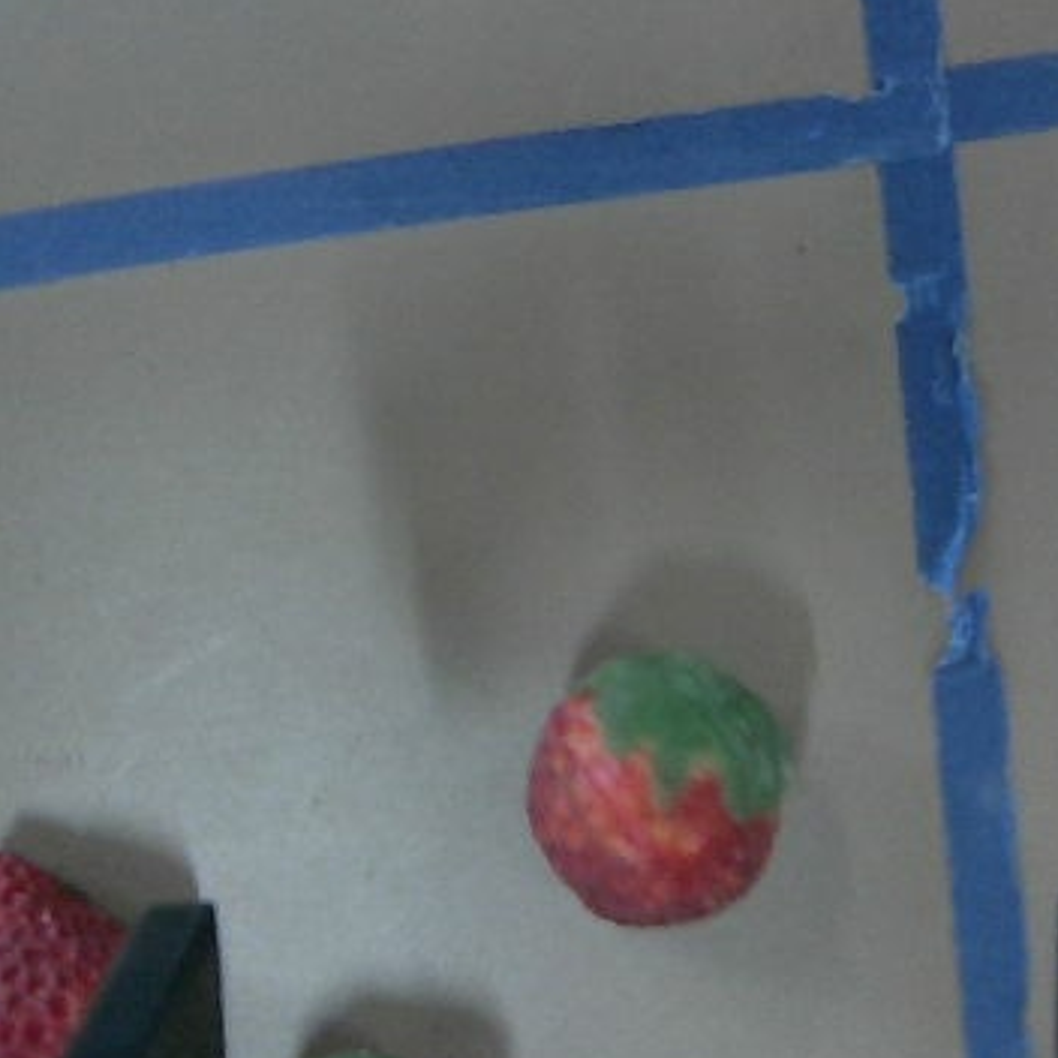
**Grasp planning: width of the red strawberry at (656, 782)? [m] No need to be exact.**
0.03m

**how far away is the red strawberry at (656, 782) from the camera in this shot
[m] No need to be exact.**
0.17m

